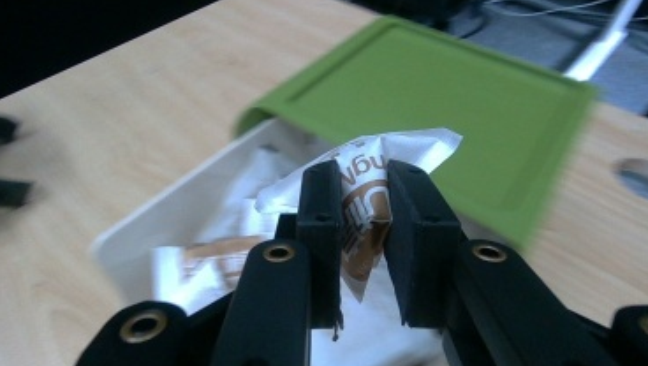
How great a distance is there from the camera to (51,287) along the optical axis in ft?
0.895

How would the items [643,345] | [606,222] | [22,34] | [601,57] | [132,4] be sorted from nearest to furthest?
[643,345]
[606,222]
[22,34]
[132,4]
[601,57]

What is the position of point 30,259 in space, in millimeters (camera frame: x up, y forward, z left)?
(-58, 288, 222)

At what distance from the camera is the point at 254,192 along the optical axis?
0.662ft

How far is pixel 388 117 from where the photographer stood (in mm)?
194

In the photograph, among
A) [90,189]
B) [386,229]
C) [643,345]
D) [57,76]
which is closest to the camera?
[643,345]

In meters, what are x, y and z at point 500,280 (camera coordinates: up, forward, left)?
(-0.016, 0.063, -0.029)

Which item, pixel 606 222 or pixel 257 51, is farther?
pixel 257 51

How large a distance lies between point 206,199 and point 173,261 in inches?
1.37

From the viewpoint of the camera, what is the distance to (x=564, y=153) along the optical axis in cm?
17.4

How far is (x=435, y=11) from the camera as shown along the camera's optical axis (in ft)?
4.774

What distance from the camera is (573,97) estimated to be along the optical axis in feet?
0.673

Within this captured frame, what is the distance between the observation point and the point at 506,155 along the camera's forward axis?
0.579ft

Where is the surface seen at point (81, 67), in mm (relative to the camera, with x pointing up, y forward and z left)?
(139, 454, 291)

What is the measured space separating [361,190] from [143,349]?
0.061m

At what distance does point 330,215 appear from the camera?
7.7 centimetres

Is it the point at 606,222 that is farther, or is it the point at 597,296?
the point at 606,222

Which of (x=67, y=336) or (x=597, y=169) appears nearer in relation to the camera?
(x=67, y=336)

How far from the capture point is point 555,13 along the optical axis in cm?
170.5

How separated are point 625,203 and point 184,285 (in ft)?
1.108

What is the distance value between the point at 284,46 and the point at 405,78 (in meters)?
0.294

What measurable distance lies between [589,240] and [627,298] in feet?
0.150

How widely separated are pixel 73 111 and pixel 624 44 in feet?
6.371
